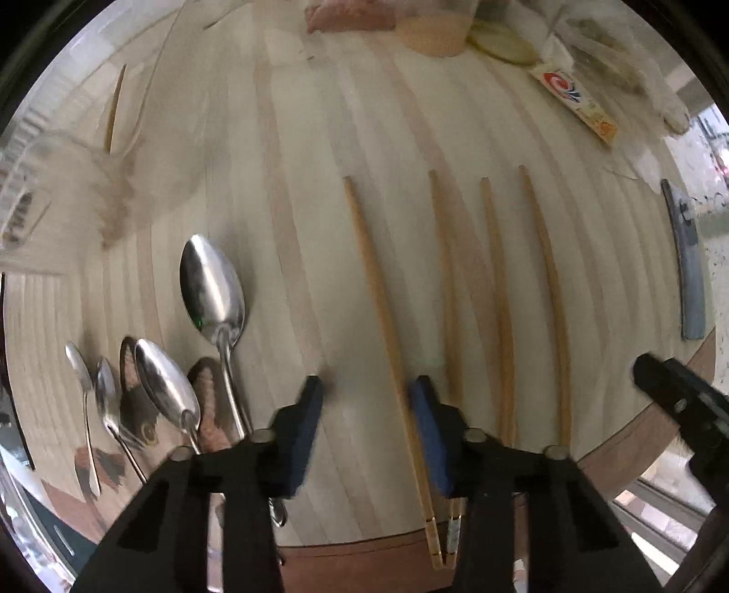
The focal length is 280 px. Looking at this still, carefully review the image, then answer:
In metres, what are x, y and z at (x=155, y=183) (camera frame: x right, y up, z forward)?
(-0.137, 0.081, 0.129)

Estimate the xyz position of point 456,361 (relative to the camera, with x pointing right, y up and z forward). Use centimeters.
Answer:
(4.2, -2.5, 12.9)

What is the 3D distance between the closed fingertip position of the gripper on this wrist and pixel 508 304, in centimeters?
8.0

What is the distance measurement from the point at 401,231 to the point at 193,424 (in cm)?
14.6

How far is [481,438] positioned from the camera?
76mm

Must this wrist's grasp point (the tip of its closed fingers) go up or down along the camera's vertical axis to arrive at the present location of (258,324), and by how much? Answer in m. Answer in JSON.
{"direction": "up", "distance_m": 0.028}

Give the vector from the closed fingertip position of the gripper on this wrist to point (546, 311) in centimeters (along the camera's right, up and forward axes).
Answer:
(9.7, 3.3, 0.1)

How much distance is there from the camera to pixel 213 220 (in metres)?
0.129

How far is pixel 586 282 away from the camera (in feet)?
0.435

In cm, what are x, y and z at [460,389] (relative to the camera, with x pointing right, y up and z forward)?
(4.5, -3.9, 12.8)

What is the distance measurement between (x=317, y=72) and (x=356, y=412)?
204 millimetres

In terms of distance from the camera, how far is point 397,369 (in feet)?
0.419

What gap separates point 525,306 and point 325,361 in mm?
105

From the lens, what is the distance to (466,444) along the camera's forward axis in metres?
0.074

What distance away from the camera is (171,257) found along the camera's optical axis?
127mm

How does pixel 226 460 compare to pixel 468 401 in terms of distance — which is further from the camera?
pixel 468 401

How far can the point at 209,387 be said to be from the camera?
123mm

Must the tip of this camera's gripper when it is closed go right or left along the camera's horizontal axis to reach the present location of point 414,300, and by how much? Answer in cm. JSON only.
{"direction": "right", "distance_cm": 2.2}

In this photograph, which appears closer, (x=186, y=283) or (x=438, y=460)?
(x=438, y=460)

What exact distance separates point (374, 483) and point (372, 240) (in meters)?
0.122

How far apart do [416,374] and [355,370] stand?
0.029 meters

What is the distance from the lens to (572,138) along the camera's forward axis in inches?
5.40

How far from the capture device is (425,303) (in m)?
0.130

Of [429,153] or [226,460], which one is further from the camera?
[429,153]

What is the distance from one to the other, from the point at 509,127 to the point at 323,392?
19.0 cm
